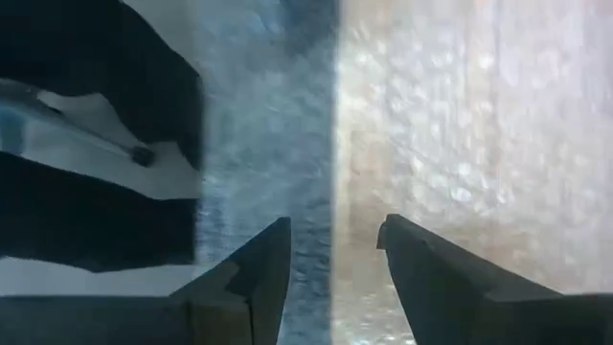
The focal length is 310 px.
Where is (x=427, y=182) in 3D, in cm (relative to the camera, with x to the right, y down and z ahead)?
(4.8, 0.3, 12.3)

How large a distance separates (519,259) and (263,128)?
0.113m

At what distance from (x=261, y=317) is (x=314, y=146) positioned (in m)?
0.079

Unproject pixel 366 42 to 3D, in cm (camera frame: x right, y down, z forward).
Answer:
(2.5, -5.6, 13.2)

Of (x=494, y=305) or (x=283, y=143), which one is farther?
(x=283, y=143)

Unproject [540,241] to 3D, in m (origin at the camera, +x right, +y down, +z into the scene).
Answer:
(0.087, 0.025, 0.115)

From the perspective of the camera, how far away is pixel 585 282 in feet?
0.365

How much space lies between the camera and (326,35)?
134 mm

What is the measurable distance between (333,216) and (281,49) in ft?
0.248

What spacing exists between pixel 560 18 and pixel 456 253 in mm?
113

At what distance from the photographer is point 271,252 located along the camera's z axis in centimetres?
7.5

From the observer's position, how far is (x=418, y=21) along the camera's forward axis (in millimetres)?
130

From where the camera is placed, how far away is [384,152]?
0.415 ft

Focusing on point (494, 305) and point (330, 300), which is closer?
point (494, 305)

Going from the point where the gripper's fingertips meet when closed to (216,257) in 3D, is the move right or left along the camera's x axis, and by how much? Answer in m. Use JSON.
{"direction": "left", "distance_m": 0.049}

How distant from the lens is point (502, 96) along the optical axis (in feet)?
0.399

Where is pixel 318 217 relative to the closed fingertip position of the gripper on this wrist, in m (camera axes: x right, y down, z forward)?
(-0.006, -0.001, 0.018)

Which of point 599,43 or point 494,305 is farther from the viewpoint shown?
point 599,43

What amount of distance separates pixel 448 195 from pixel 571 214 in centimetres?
4.4

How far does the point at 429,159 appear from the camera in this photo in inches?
4.86

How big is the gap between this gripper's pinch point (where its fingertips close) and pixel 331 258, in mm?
22

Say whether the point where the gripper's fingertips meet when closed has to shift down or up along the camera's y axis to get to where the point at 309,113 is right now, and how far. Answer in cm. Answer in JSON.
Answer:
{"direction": "up", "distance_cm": 4.4}

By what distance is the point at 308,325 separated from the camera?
123mm

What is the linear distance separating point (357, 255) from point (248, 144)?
0.216 feet

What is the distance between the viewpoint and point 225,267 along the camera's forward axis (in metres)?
0.067
